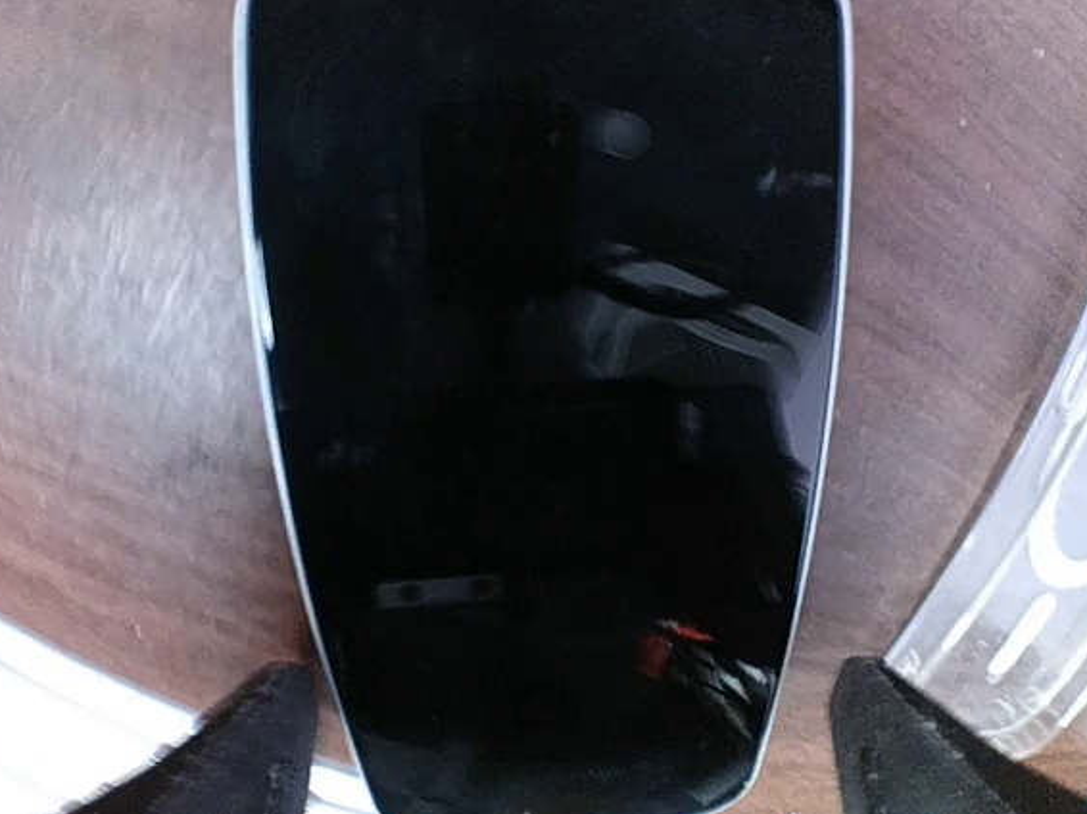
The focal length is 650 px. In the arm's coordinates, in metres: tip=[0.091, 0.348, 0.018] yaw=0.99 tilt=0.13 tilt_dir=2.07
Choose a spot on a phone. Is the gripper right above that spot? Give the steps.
Phone: pixel (544, 137)
Going straight down, the gripper lands at: (574, 706)
Offset right in the picture: about -0.002 m
Offset up in the picture: about 0.082 m
Picture right, in the arm's axes = (cos(yaw), sin(yaw)) = (cos(0.99), sin(0.99)) = (0.549, 0.836)
Picture up, in the arm's axes = (-sin(yaw), cos(yaw)) = (-0.836, 0.549)
Move = offset right * picture right + offset up * picture up = -0.002 * (0.549, 0.836) + 0.082 * (-0.836, 0.549) = (-0.070, 0.043) m
Target = tip + move = (0.091, 0.348) + (-0.070, 0.043) = (0.021, 0.391) m
Length of the move = sqrt((-0.070)^2 + 0.043^2) = 0.082 m
Lined up (within 0.02 m)? 0.082 >= 0.02, so no
